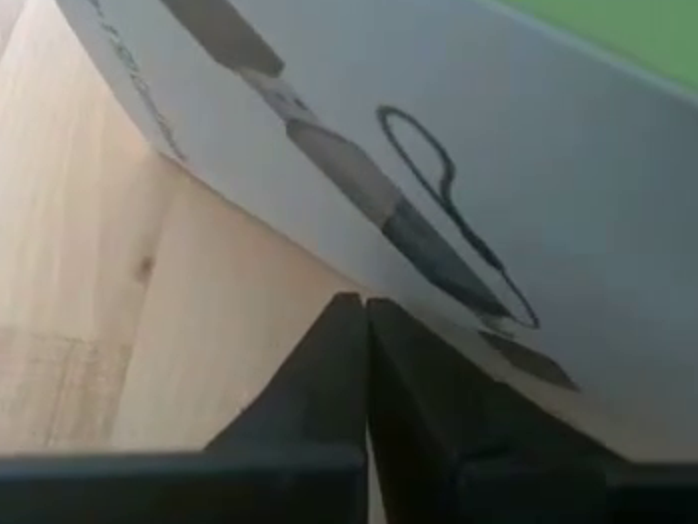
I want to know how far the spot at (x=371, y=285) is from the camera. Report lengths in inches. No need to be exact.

roughly 4 in

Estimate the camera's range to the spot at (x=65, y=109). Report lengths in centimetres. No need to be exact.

roughly 13 cm

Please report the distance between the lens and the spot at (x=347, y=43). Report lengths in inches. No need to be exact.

roughly 2 in

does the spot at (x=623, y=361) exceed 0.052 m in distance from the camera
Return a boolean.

true

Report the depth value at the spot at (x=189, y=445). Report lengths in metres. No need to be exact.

roughly 0.11 m

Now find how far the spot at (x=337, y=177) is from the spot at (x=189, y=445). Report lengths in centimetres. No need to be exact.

roughly 6 cm

